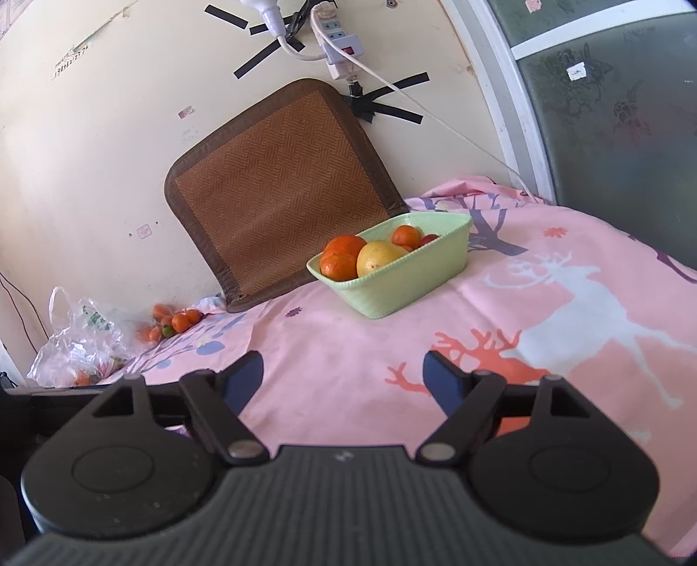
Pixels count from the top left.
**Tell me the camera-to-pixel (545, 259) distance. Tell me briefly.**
It's roughly 0.286 m from the lens.

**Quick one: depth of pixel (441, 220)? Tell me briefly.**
That's 0.394 m.

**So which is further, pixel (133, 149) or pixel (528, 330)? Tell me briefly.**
pixel (133, 149)

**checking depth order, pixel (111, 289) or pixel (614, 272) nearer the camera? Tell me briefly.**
Looks like pixel (614, 272).

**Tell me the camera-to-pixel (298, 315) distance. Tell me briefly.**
It's 0.421 m away.

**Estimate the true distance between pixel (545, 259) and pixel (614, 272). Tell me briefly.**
0.081 m or so.

